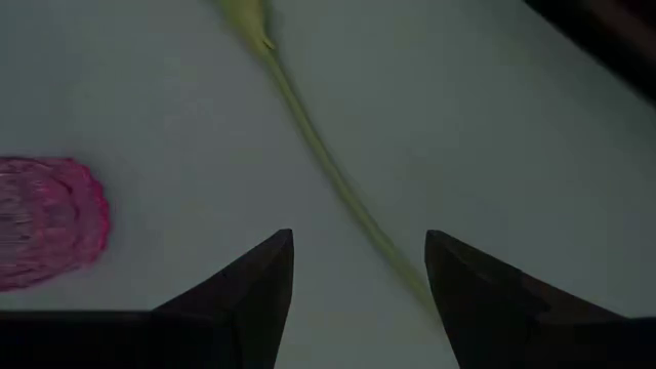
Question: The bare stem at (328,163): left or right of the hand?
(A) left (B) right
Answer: A

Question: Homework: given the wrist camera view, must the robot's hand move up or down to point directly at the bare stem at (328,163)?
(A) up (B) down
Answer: A

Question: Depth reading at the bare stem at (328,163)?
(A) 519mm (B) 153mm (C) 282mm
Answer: B

